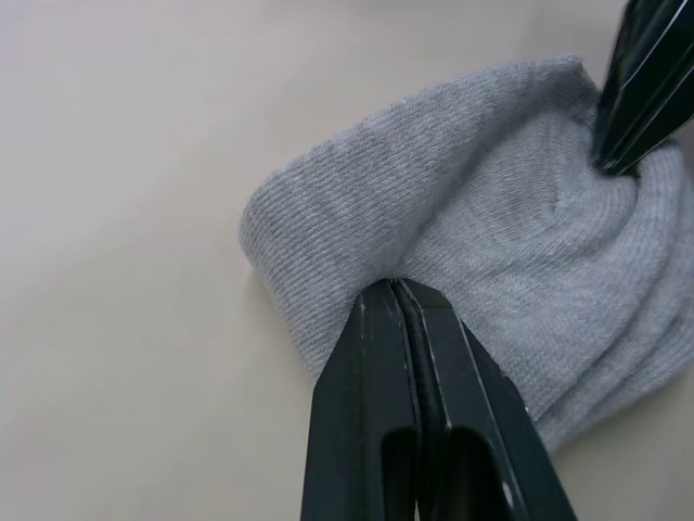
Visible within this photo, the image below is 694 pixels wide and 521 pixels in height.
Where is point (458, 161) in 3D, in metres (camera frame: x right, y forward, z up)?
(0.026, 0.100, 0.023)

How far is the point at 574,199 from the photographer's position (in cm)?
11.4

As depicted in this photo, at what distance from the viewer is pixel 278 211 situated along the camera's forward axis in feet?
0.283

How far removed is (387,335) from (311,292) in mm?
23

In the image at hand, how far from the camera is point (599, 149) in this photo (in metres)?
0.118

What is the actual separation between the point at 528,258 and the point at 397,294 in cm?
4.1

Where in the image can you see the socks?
(488,250)

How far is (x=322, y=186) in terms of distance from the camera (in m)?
0.086

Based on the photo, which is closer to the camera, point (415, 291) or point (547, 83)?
point (415, 291)

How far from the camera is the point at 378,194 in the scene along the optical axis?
0.294ft

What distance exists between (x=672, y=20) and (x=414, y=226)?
8.3 cm

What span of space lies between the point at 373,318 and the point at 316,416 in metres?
0.019

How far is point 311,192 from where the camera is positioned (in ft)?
0.282

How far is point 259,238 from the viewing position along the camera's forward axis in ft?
0.291

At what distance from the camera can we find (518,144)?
11.4cm

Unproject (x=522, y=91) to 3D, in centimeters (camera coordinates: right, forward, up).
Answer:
(4.4, 10.7, 4.2)
